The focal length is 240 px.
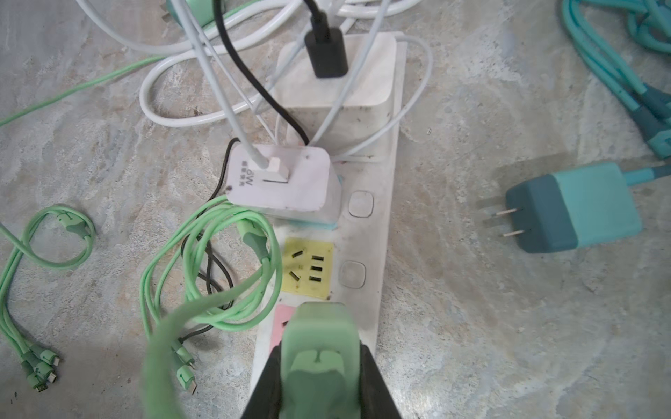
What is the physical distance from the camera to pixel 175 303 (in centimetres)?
21.0

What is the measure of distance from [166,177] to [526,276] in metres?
0.303

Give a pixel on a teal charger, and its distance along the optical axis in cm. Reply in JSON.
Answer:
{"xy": [577, 210], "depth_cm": 12.9}

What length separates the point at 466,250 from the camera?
16.3cm

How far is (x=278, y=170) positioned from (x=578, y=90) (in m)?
0.210

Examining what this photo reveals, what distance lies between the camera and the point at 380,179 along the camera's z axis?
0.151 m

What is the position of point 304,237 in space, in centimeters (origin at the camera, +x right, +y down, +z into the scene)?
(-1.2, 0.7, 15.8)

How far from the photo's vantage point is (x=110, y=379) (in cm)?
21.5

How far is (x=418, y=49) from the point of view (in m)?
0.187

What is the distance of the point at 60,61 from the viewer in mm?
280

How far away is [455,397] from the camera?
0.507 ft

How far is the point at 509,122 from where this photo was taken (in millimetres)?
166

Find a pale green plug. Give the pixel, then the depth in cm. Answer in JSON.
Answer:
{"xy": [318, 344], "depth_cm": 7.5}

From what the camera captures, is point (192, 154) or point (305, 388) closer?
point (305, 388)

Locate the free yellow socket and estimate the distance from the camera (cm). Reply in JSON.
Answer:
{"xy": [308, 267], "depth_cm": 15.5}

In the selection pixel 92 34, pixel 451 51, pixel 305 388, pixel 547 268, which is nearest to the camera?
pixel 305 388

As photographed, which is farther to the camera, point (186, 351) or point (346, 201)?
point (186, 351)

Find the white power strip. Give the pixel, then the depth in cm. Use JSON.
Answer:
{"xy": [366, 233], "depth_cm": 15.0}

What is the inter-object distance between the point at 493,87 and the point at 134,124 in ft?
1.077

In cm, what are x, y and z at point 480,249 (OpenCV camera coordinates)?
(10.8, 1.5, 16.1)

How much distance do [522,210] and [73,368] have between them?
0.398 m
